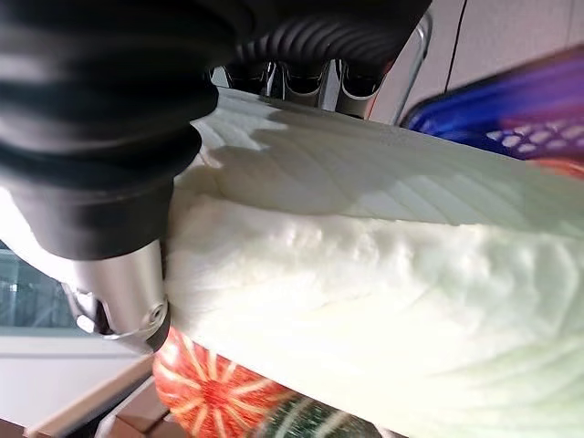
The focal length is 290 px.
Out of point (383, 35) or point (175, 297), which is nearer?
point (383, 35)

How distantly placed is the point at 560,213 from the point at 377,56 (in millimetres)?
61

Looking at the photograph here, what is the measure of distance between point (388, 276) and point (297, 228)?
0.03 metres

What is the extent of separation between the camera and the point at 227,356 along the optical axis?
101 mm

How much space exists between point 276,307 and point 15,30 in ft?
0.25

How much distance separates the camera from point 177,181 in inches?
3.21

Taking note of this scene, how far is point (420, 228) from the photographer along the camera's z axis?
0.07m

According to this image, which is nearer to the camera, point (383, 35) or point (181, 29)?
point (181, 29)

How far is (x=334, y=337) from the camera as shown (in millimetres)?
82

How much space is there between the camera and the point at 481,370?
7.5cm

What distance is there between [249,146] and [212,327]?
0.06 m

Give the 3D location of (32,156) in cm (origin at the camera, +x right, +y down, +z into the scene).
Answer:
(-4.5, -1.4, 5.3)

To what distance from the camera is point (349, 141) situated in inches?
3.75

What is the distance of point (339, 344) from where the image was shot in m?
0.08

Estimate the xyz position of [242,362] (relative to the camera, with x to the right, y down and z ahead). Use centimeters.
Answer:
(-1.3, 4.6, 10.2)

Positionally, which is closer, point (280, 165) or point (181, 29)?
point (181, 29)

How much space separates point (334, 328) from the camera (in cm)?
8.0

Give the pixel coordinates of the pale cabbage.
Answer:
(383, 275)

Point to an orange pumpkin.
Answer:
[220,393]
